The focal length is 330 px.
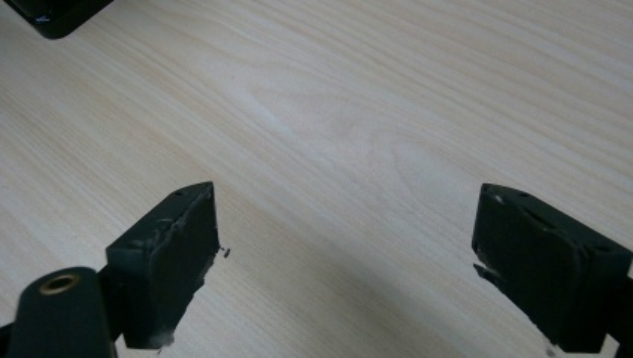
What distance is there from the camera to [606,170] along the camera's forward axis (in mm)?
164

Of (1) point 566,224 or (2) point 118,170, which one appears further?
(2) point 118,170

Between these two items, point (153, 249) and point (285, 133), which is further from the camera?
point (285, 133)

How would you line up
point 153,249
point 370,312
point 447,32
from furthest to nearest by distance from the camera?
1. point 447,32
2. point 370,312
3. point 153,249

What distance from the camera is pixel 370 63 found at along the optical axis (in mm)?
195

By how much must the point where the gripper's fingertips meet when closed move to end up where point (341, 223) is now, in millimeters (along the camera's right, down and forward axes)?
(4, 16, 50)

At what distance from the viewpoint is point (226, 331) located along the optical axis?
0.483 ft

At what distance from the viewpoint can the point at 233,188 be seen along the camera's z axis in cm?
17.2

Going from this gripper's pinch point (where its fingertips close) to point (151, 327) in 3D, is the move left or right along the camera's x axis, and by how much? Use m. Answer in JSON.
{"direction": "left", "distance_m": 0.043}

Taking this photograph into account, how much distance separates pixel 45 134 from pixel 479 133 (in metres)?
0.25

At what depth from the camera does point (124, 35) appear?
0.21 m

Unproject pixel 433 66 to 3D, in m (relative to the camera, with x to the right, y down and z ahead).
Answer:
(0.070, -0.067, 0.192)

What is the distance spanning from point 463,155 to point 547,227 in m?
0.11

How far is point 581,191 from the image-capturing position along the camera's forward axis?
6.34 inches

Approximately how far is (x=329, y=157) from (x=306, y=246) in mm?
49

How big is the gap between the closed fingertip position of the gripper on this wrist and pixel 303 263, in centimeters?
5.8

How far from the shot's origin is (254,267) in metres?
0.16

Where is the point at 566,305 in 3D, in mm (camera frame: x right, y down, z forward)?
(50, 25, 65)

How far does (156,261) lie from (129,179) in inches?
5.22

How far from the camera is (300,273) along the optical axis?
0.15 metres

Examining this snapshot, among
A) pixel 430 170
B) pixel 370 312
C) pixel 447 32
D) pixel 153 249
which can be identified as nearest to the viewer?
pixel 153 249

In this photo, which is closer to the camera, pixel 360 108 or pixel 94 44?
pixel 360 108

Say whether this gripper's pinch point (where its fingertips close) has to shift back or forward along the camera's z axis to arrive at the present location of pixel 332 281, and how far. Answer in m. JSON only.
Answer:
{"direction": "forward", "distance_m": 0.040}

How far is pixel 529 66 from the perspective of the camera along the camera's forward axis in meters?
0.19

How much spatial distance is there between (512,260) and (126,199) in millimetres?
177

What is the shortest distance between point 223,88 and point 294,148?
0.06m

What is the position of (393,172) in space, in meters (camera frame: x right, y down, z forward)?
(0.040, -0.003, 0.170)
